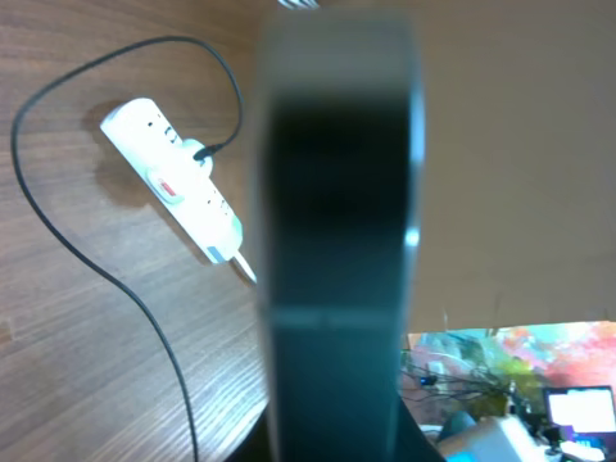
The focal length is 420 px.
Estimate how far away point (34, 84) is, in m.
0.367
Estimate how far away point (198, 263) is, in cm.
50.0
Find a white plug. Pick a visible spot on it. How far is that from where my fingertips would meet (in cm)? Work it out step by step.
Where the fingertips would meet: at (335, 379), depth ≈ 9.5 cm
White plug: at (137, 128), depth ≈ 42.4 cm
Ahead = object depth - fingertip depth = 42.4 - 9.5 = 32.9 cm
Right of the fingertips ≈ -20.6 cm
Down from the fingertips ≈ -14.0 cm
Total distance = √(ahead² + right² + down²) = √(32.9² + (-20.6)² + (-14.0)²) = 41.3 cm
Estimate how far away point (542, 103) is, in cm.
77.8
